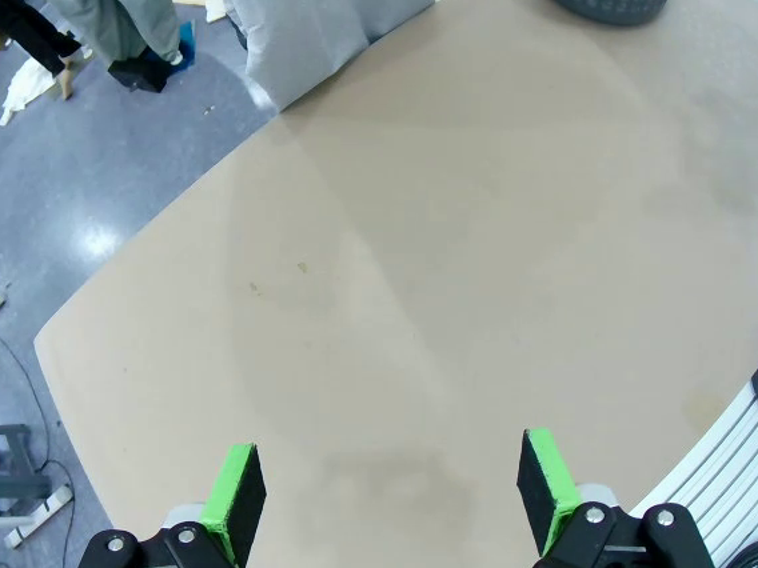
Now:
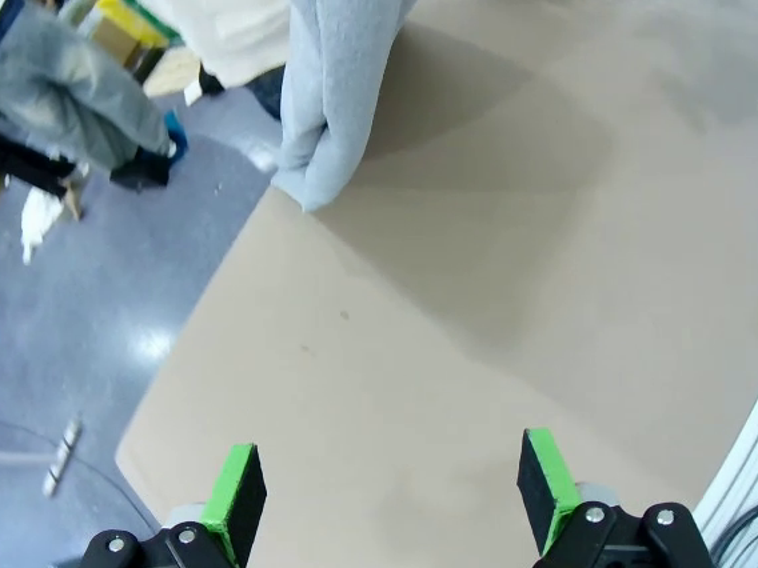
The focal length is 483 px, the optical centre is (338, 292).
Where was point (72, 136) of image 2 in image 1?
[87, 17]
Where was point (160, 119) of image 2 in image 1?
[177, 27]
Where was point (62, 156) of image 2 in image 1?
[69, 32]
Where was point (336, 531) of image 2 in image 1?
hidden
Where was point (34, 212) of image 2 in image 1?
[24, 79]
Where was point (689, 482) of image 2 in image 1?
hidden
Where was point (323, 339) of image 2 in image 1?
[271, 282]
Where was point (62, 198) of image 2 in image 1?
[56, 74]
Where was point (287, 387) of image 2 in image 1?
[223, 317]
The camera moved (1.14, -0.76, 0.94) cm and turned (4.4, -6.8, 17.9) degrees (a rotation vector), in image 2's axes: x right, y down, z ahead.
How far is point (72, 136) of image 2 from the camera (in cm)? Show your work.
In image 1: (87, 17)
Lens distortion: too large to triangulate
Estimated depth ~ 172.9 cm
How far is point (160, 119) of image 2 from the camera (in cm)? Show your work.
In image 1: (177, 27)
Lens distortion: too large to triangulate
Estimated depth ~ 190.7 cm
